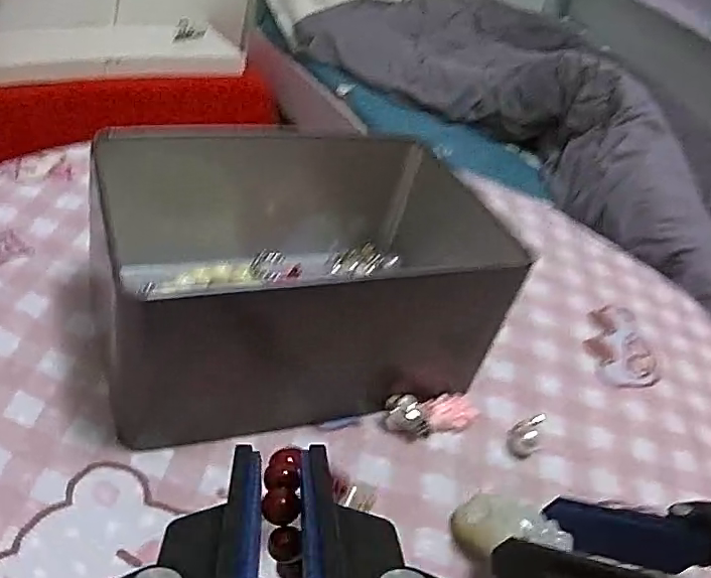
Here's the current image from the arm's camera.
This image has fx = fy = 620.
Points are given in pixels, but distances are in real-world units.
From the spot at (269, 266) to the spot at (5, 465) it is 15 cm.
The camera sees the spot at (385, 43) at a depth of 139 cm.
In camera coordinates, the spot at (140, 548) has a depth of 16 cm.
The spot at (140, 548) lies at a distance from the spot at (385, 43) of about 140 cm.
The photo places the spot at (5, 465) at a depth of 17 cm.
